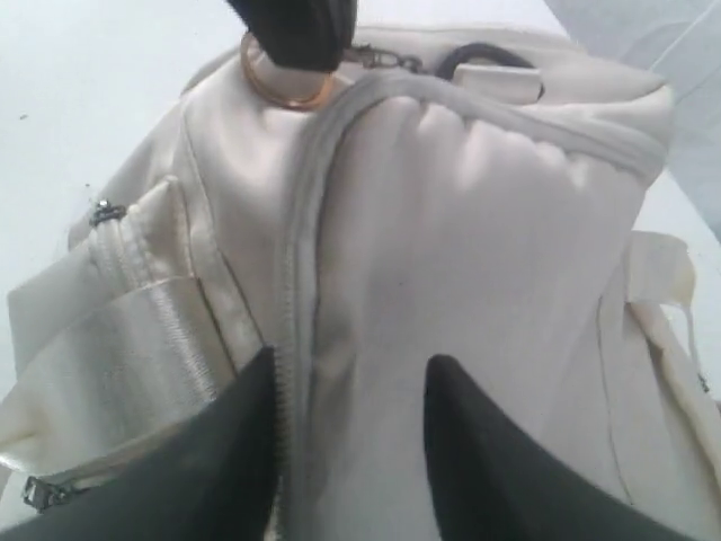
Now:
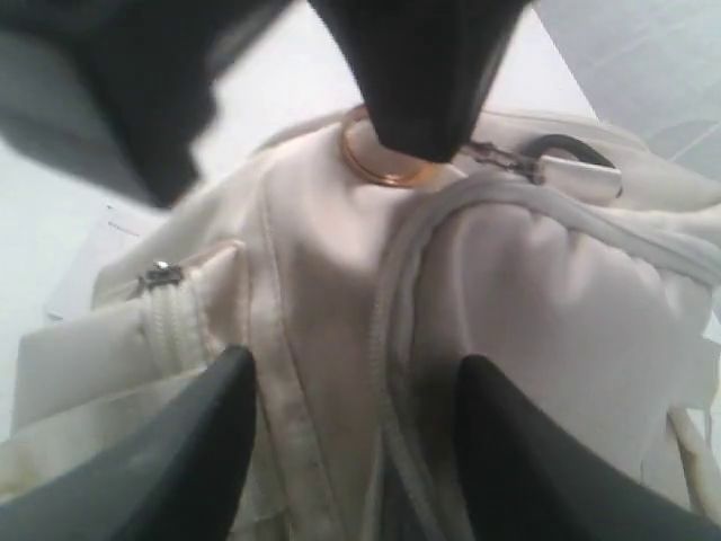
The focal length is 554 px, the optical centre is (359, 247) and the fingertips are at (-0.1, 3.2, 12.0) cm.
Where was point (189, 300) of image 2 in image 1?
[129, 230]
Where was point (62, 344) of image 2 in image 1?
[36, 287]
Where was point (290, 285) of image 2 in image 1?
[218, 207]
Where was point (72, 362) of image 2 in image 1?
[46, 300]
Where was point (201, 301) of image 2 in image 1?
[140, 229]
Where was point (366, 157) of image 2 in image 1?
[274, 83]
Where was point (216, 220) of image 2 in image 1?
[154, 161]
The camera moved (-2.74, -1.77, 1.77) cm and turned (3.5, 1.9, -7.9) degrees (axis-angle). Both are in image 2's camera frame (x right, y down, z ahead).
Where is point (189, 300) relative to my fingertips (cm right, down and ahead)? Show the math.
Same point in image 1: (129, 230)
Lens distortion: small
Without the rotation = (129, 230) rotated by (-3.5, -1.9, 7.9) degrees = (110, 231)
Disparity in x = 110 − 189 = -79 px
Pixels from centre = 110 − 359 = -249 px
Depth = (focal length × move right − pixels from centre × move ahead) ÷ disparity = (554 × (-2.74) − (-249) × 1.77) ÷ (-79) = (-1517.96 − (-440.73)) ÷ (-79) = -1077.23 ÷ (-79) = 13.6 cm
Right of the camera = (x − centre x) × depth ÷ focal length = (189 − 359) × 13.6 ÷ 554 = -4.2 cm
Down from the camera = (y − centre y) × depth ÷ focal length = (300 − 247) × 13.6 ÷ 554 = 1.3 cm
From the fingertips = (right, down, depth) − fingertips = (-4.2, 1.3, 13.6) − (-0.1, 3.2, 12.0) = (-4.1, -1.9, 1.6) cm
Between the fingers? no
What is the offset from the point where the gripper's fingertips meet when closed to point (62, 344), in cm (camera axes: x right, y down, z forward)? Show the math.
Same point in image 1: (36, 287)
Lens distortion: small
Without the rotation = (36, 287) rotated by (-3.5, -1.9, 7.9) degrees = (5, 275)
Disparity in y = 275 − 344 = -69 px
Pixels from centre = 275 − 247 = 28 px
Depth = (focal length × move down − pixels from centre × move ahead) ÷ disparity = (554 × (-1.77) − 28 × 1.77) ÷ (-69) = (-980.58 − 49.56) ÷ (-69) = -1030.14 ÷ (-69) = 14.9 cm
Right of the camera = (x − centre x) × depth ÷ focal length = (62 − 359) × 14.9 ÷ 554 = -8.0 cm
Down from the camera = (y − centre y) × depth ÷ focal length = (344 − 247) × 14.9 ÷ 554 = 2.6 cm
From the fingertips = (right, down, depth) − fingertips = (-8.0, 2.6, 14.9) − (-0.1, 3.2, 12.0) = (-7.9, -0.6, 2.9) cm
Between the fingers? no
